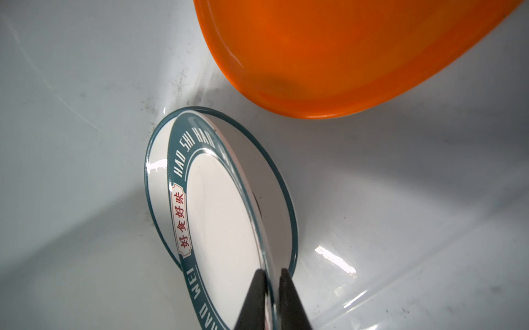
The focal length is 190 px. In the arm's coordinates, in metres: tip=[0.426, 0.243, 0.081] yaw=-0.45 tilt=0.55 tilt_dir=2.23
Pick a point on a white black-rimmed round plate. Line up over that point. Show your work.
White black-rimmed round plate: pixel (221, 206)
Spot straight below the gripper: (302, 227)
Gap right in the image ≈ -0.066 m
Gap up in the image ≈ 0.007 m
Image right, in the arm's axes = (cos(yaw), sin(yaw)) = (cos(-0.45), sin(-0.45)) = (0.900, -0.435)
Image up, in the arm's axes = (-sin(yaw), cos(yaw)) = (0.435, 0.900)
Move = gap right × image right + gap up × image up = -0.066 × (0.900, -0.435) + 0.007 × (0.435, 0.900) = (-0.056, 0.035) m
New position = tip + move = (0.426, 0.243) + (-0.056, 0.035) = (0.370, 0.278) m
Distance to move = √((-0.056)² + 0.035²) = 0.066 m
Lined up to begin with (within 0.02 m)? 0.066 ≥ 0.02, so no
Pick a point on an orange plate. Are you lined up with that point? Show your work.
Orange plate: pixel (318, 58)
Spot straight below the gripper: (302, 227)
Gap right in the image ≈ 0.014 m
Gap up in the image ≈ 0.099 m
Image right, in the arm's axes = (cos(yaw), sin(yaw)) = (cos(-0.45), sin(-0.45)) = (0.900, -0.435)
Image up, in the arm's axes = (-sin(yaw), cos(yaw)) = (0.435, 0.900)
Move = gap right × image right + gap up × image up = 0.014 × (0.900, -0.435) + 0.099 × (0.435, 0.900) = (0.056, 0.083) m
New position = tip + move = (0.426, 0.243) + (0.056, 0.083) = (0.482, 0.326) m
Distance to move = √(0.056² + 0.083²) = 0.100 m
Lined up (within 0.02 m)? 0.100 ≥ 0.02, so no
